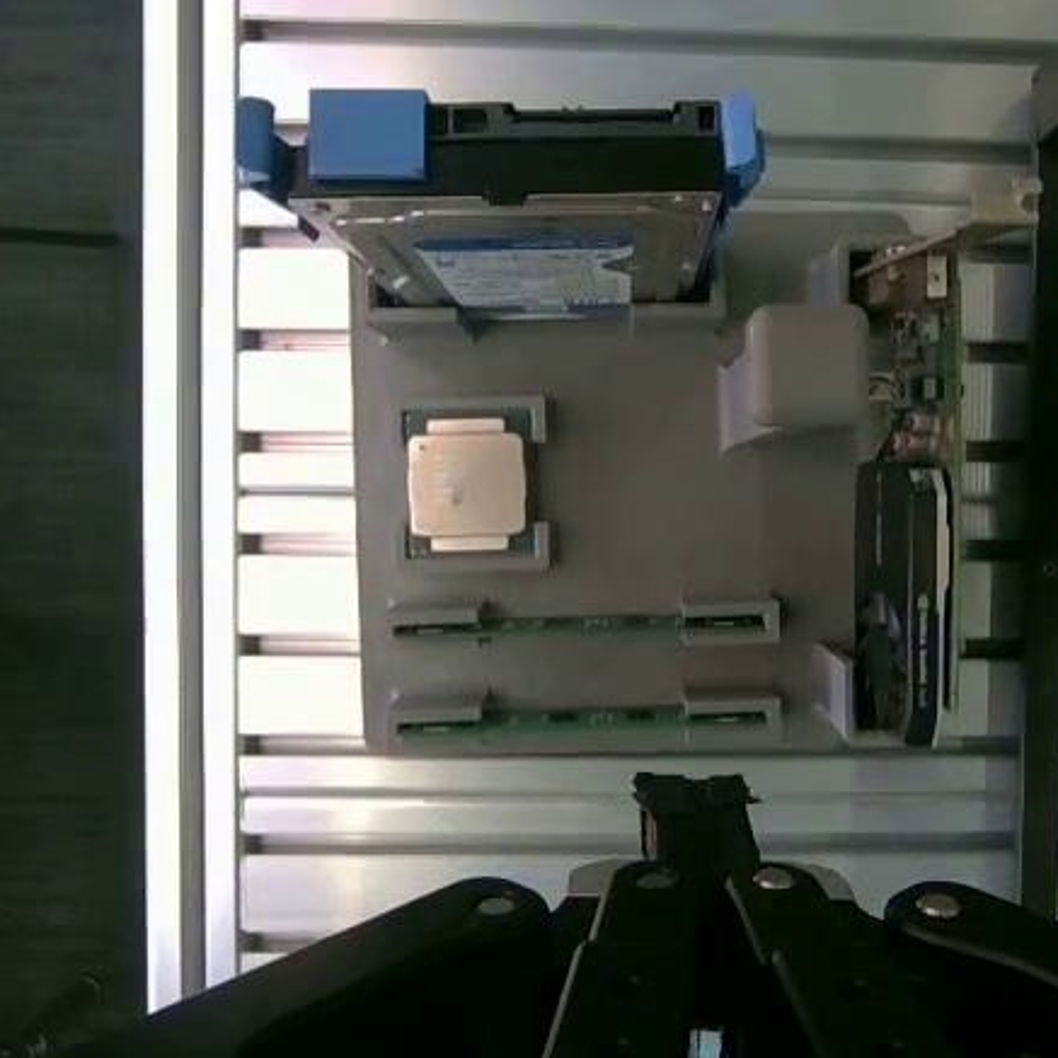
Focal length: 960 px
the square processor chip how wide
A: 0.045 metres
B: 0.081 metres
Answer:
A
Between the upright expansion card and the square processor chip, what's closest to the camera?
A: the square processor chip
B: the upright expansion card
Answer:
B
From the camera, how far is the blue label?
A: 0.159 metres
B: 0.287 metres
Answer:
B
